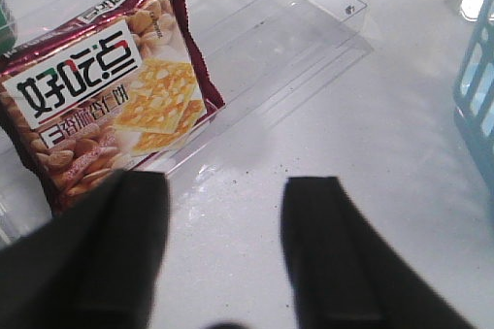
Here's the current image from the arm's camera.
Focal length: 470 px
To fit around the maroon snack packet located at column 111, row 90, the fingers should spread 13.6 centimeters.
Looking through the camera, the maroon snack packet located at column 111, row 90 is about 30.8 centimeters away.
